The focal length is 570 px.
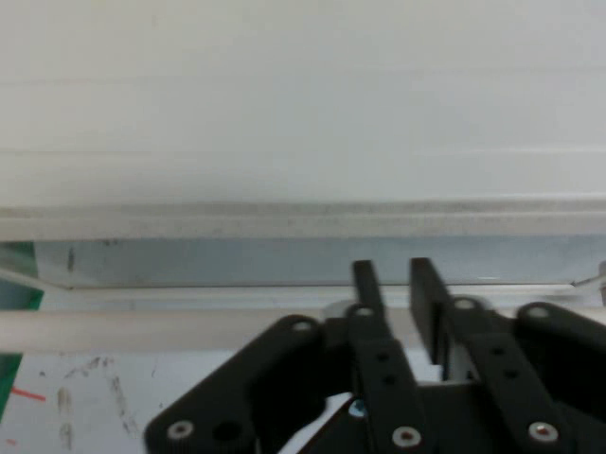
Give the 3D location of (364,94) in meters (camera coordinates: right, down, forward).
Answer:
(0.026, -0.057, 0.248)

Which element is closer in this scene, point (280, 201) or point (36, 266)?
point (280, 201)

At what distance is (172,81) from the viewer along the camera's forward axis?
0.831ft

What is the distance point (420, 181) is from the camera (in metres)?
0.237

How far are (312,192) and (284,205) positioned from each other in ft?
0.043

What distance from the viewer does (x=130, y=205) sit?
242mm

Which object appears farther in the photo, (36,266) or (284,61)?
(36,266)

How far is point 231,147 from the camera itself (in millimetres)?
245

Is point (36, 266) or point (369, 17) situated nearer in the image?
point (369, 17)

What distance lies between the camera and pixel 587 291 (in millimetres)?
451

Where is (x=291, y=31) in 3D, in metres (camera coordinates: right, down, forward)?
(-0.006, -0.087, 0.255)

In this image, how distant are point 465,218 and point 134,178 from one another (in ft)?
0.462

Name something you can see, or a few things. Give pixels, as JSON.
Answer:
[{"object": "handle bar", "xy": [142, 331]}]

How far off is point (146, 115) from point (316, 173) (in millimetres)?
79

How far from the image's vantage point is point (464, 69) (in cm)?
24.9

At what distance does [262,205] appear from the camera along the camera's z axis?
23.9cm

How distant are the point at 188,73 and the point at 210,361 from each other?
0.341m

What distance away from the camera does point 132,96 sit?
0.252 metres
